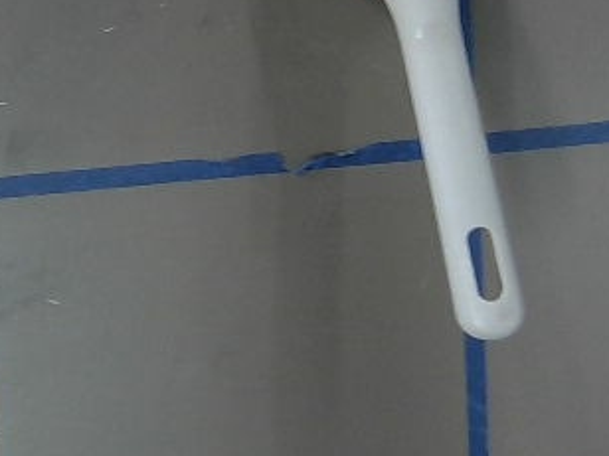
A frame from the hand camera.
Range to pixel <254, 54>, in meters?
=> 0.404
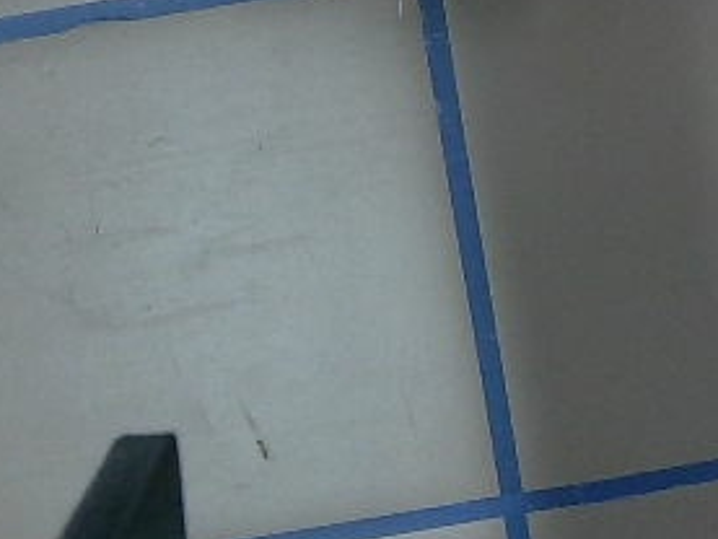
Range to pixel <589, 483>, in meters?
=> 0.527
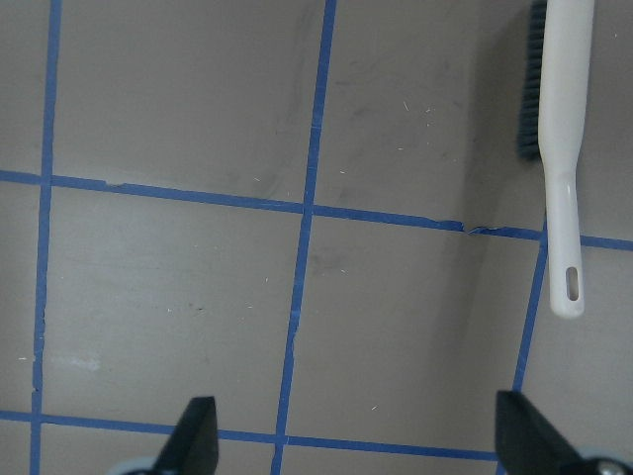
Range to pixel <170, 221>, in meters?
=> 0.435
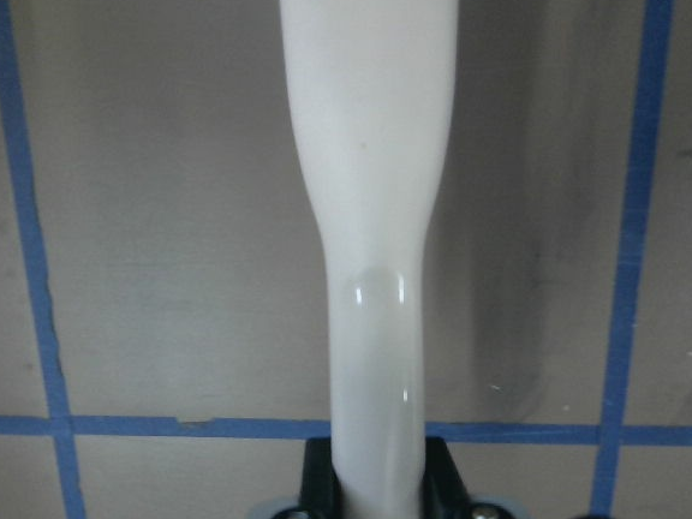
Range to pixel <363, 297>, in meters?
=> 0.132
